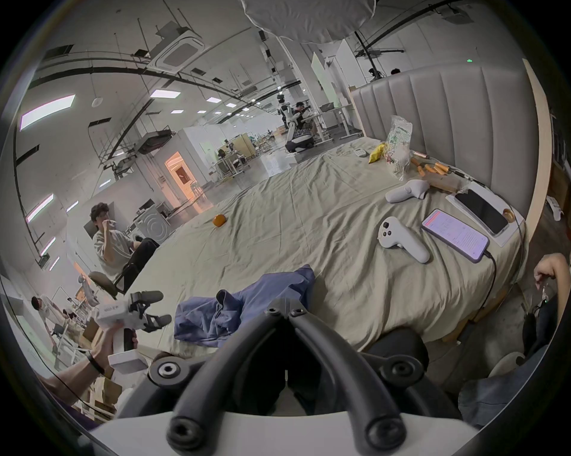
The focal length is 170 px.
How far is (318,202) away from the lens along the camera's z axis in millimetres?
587

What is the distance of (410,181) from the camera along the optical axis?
0.369 metres

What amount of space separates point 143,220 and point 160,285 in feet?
7.781

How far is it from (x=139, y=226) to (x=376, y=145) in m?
3.198

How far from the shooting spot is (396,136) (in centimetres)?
43.0

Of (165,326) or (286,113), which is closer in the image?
(165,326)

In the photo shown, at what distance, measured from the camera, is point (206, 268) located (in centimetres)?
57.3

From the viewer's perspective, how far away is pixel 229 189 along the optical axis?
427.8cm

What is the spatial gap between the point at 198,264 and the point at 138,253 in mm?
1142

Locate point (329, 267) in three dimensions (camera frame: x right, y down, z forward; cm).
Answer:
(9.6, 8.5, 35.3)

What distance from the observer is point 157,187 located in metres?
6.097

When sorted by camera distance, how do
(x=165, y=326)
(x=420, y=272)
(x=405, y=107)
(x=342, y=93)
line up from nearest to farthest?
1. (x=420, y=272)
2. (x=165, y=326)
3. (x=405, y=107)
4. (x=342, y=93)

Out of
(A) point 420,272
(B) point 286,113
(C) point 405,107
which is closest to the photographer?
(A) point 420,272

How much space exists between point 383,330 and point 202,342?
0.376 m

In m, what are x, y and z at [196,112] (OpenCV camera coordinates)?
(-3.888, -5.038, 5.596)

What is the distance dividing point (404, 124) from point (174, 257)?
1.211 m

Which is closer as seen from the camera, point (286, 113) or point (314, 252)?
point (314, 252)

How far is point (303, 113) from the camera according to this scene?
3667mm

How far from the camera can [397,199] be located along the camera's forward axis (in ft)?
1.308

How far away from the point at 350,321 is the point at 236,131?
25.576 ft

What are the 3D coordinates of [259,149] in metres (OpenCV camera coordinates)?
(-1.026, -3.142, 6.300)

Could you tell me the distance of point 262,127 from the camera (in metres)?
6.223

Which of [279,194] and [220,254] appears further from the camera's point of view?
[279,194]
